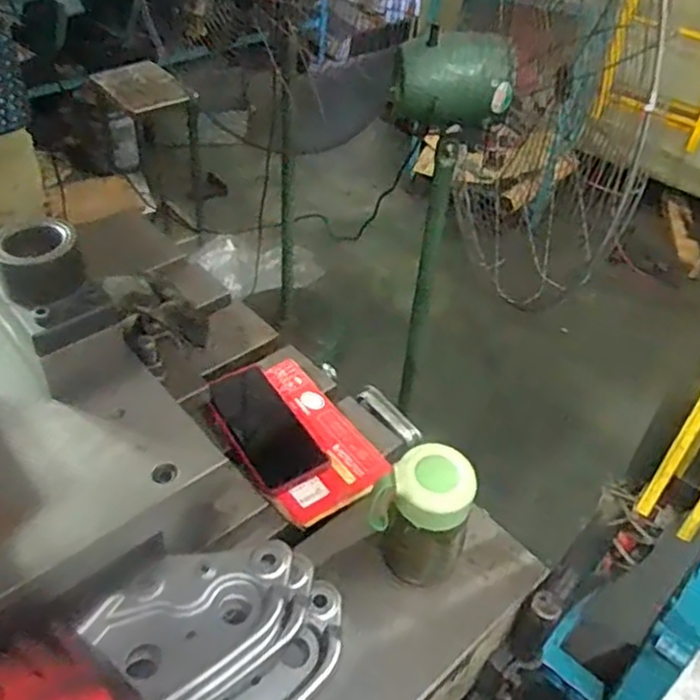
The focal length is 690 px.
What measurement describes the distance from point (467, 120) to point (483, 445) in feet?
3.450

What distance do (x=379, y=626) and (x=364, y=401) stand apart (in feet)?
0.834

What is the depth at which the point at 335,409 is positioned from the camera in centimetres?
78.3

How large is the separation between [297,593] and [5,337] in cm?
36.5

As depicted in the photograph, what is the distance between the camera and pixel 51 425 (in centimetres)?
58.7

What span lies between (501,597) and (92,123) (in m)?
2.488

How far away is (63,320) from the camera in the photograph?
0.579m

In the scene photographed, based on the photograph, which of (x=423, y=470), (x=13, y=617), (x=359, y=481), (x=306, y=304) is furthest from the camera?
(x=306, y=304)

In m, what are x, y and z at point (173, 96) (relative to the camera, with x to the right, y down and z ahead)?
(-0.579, -0.833, 2.165)

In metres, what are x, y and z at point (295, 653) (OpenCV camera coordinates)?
(-0.046, 0.246, 0.579)

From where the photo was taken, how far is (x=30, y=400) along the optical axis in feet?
1.968

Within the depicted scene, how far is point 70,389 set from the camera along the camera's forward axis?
61.9 cm

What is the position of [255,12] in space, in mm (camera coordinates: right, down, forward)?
(-230, -816, 1590)

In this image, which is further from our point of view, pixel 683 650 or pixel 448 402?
pixel 448 402

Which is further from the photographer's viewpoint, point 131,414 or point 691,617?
point 691,617

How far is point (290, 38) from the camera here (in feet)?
5.444

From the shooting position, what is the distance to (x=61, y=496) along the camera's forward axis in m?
0.535

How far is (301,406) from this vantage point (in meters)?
0.783

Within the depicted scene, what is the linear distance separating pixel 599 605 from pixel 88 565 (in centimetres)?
115.0

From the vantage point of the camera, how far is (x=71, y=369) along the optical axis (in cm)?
60.6

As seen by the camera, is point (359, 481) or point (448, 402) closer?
point (359, 481)

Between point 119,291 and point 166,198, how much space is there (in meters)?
1.811

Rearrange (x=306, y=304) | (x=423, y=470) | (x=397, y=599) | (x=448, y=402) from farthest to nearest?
1. (x=306, y=304)
2. (x=448, y=402)
3. (x=397, y=599)
4. (x=423, y=470)
